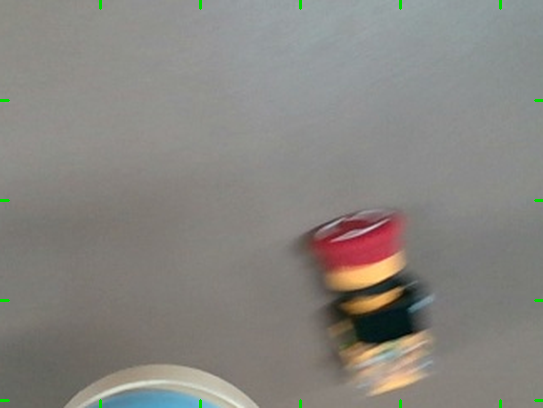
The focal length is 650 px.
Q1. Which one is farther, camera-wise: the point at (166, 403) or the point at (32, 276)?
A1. the point at (32, 276)

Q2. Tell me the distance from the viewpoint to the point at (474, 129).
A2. about 12.2 in

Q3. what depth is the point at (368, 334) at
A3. about 11.4 in

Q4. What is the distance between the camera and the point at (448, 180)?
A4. about 12.3 in

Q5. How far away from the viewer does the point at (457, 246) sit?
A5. about 12.5 in

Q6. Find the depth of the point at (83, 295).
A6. about 11.7 in

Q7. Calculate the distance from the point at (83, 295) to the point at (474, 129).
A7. about 7.7 in

